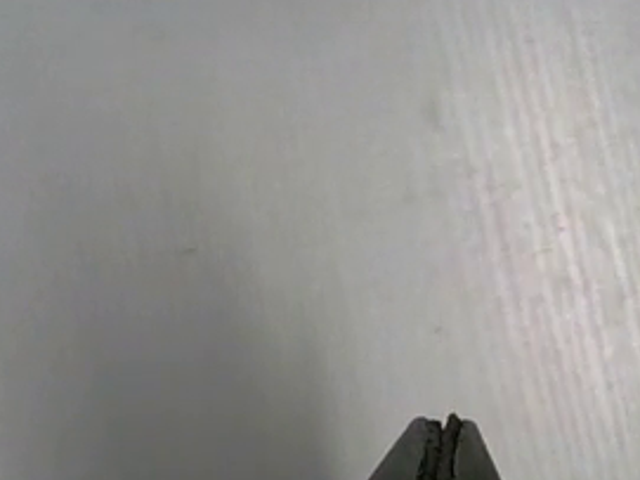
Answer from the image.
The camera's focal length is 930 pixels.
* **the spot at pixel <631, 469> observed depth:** 0.253 meters
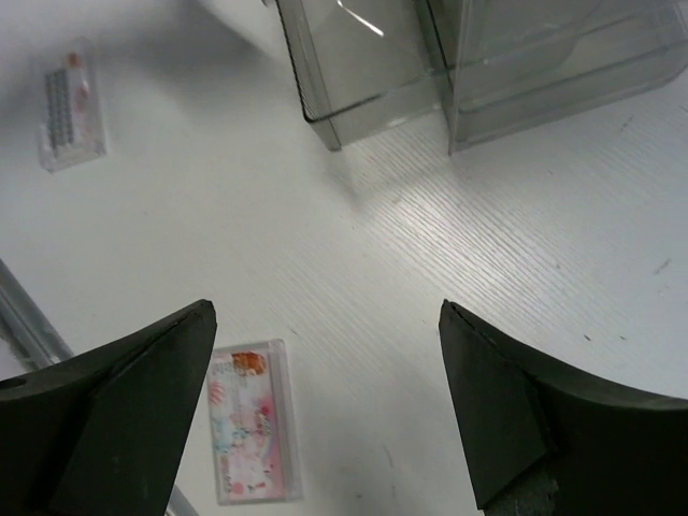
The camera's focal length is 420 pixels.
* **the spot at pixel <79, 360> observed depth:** 0.091 meters
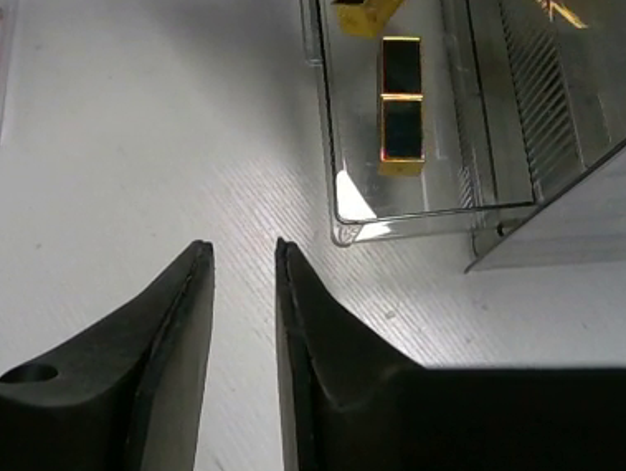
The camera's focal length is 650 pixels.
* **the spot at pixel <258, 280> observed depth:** 0.394 meters
